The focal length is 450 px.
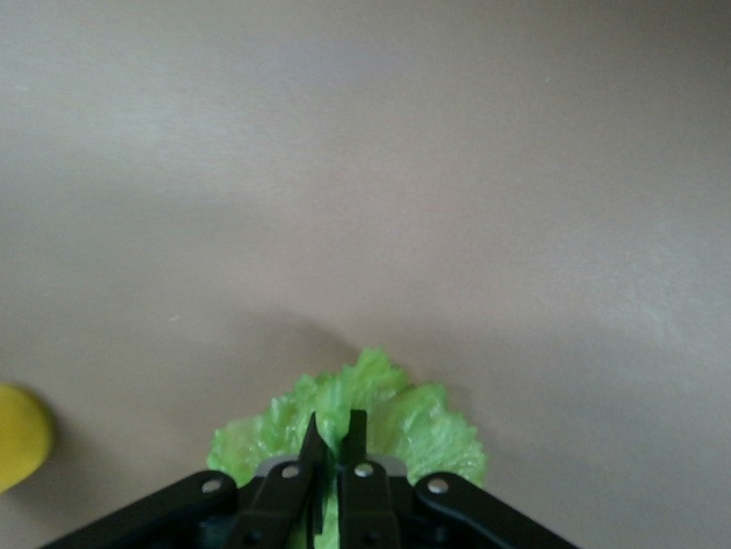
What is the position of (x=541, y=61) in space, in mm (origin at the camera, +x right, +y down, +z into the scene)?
(72, -87, 183)

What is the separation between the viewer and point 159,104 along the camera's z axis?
0.628 feet

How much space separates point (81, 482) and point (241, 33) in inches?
8.26

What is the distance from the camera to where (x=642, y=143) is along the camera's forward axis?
182mm

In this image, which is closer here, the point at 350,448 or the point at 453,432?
the point at 350,448

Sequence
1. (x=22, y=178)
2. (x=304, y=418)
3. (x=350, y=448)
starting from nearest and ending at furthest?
1. (x=350, y=448)
2. (x=304, y=418)
3. (x=22, y=178)

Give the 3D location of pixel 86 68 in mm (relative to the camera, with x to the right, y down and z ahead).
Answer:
(-120, -88, 192)

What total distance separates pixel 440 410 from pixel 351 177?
102mm

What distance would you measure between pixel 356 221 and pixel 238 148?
0.194 ft

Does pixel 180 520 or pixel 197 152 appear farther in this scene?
pixel 197 152

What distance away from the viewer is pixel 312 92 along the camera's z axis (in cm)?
18.8

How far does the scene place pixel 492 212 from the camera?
186 mm

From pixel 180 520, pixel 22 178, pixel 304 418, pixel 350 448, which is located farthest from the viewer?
pixel 22 178

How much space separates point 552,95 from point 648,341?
0.110m

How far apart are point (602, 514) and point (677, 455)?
4.0cm

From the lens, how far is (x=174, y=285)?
0.195 meters

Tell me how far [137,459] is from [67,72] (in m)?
0.172

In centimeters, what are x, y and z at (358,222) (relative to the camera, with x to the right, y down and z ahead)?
(-0.3, -2.2, 18.9)

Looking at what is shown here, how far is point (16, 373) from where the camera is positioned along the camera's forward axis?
0.657 feet

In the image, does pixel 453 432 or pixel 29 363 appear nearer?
pixel 453 432

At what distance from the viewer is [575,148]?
0.602ft

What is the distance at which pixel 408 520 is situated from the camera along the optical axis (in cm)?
10.6

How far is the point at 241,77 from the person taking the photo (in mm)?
189
